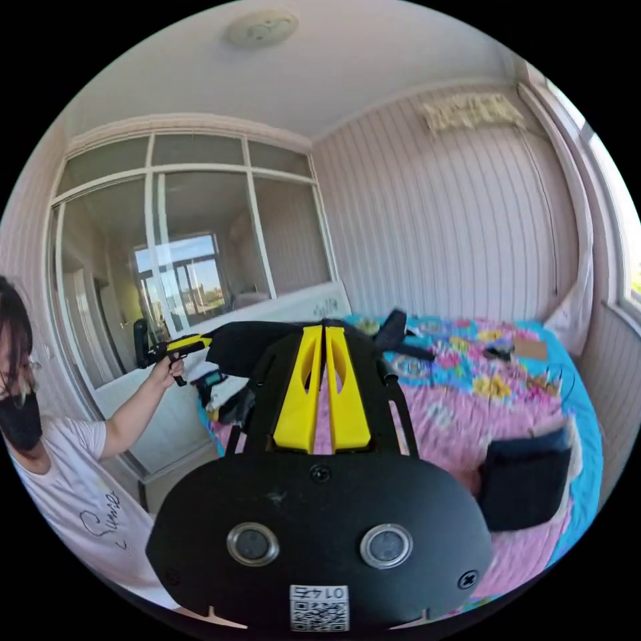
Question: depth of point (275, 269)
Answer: 186 cm.

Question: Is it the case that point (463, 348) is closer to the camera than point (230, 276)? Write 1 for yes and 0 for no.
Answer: 1

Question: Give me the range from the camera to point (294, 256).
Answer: 204 cm.

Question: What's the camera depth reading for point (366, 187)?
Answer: 177 cm.

